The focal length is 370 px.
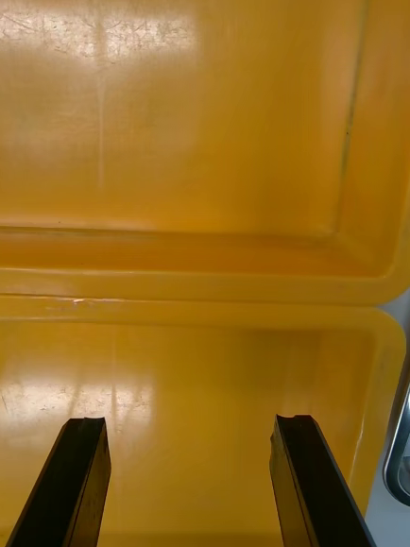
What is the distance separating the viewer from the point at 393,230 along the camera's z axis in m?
0.184

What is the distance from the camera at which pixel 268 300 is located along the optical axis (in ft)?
0.620

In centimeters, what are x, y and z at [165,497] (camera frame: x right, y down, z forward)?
(-3.3, 18.6, 31.5)

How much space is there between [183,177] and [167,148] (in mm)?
20

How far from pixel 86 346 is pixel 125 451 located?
0.096 m

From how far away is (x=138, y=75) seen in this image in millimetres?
210

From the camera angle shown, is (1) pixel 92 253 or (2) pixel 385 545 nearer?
(1) pixel 92 253

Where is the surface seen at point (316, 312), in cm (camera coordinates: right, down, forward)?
(5.6, 2.0, 19.2)

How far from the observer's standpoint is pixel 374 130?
7.92 inches

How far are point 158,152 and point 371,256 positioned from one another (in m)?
0.137

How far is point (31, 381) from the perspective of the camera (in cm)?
27.2

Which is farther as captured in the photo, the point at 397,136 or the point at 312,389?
the point at 312,389

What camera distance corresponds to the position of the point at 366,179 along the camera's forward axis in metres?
0.210

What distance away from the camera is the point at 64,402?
0.279m

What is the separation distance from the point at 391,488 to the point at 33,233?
0.317 meters

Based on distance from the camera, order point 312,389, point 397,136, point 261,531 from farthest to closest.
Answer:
point 261,531 → point 312,389 → point 397,136

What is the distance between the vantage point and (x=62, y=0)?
0.194 m

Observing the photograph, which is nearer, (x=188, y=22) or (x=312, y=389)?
(x=188, y=22)

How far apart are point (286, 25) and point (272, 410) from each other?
26.0cm

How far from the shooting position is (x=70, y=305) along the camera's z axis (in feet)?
0.609

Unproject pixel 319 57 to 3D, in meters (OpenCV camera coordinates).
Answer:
(0.067, -0.126, 0.211)

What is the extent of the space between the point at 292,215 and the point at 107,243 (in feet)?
0.390

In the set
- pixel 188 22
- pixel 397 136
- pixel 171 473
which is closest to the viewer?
pixel 397 136
